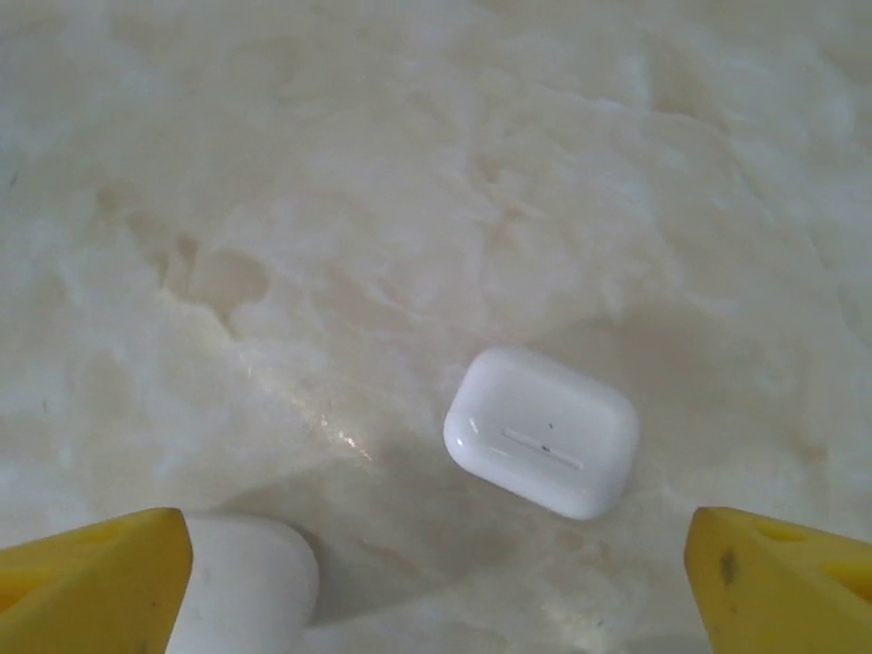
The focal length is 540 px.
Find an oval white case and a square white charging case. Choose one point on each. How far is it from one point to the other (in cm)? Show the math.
Oval white case: pixel (245, 586), depth ≈ 14.9 cm
Square white charging case: pixel (542, 432), depth ≈ 16.4 cm
Difference in the image plane ≈ 9.5 cm
Depth difference = 16.4 − 14.9 = 1.5 cm
Distance = √(difference in the image plane² + depth difference²) = √(9.5² + 1.5²) = 9.6 cm
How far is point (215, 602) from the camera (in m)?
0.147
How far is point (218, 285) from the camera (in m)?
0.193
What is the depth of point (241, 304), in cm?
19.1
